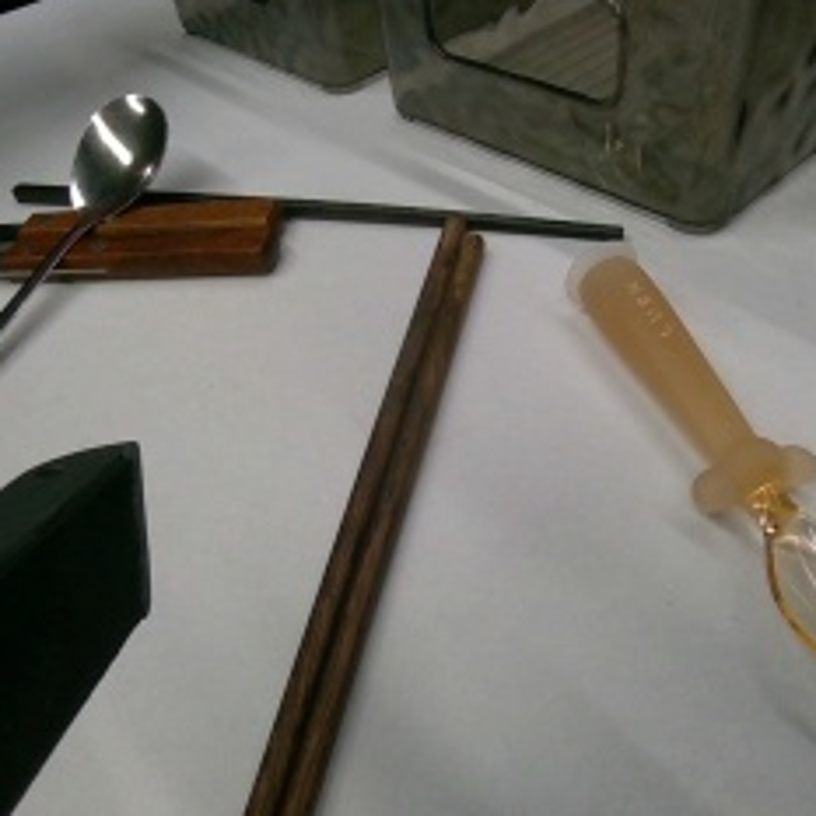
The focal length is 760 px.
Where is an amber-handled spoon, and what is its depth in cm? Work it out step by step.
Position in the image: (754, 471)
Edge pixels: (705, 509), (788, 446)
Apparent size = √((788 - 705)² + (509 - 446)²) = 104 px
Actual size ≈ 2.2 cm
Distance = focal length × actual size / apparent size = 760 × 2.2 / 104 = 16.1 cm
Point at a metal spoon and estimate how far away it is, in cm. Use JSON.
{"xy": [120, 145], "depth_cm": 26.8}
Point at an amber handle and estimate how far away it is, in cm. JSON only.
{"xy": [215, 236], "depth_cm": 24.6}
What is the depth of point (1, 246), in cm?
26.9
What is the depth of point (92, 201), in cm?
26.4
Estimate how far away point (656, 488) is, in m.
0.167
